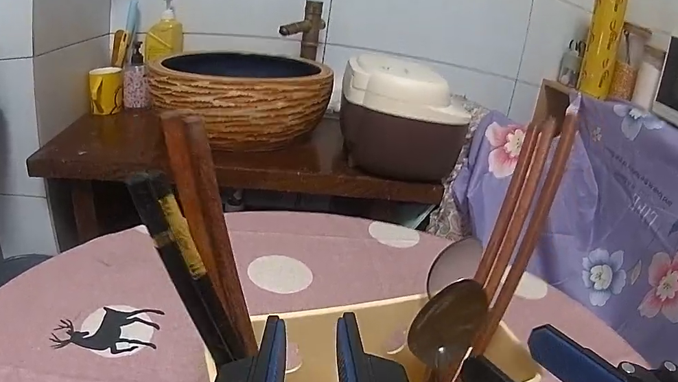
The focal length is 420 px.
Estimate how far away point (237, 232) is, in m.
0.522
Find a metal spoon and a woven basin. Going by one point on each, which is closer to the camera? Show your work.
Metal spoon: pixel (448, 315), depth: about 16.3 cm
Woven basin: pixel (242, 102), depth: about 68.0 cm
Compare the depths: 16.3 < 68.0
Answer: metal spoon
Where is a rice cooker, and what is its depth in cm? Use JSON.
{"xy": [403, 123], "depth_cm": 65.6}
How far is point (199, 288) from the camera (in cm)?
14.0
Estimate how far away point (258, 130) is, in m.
0.724
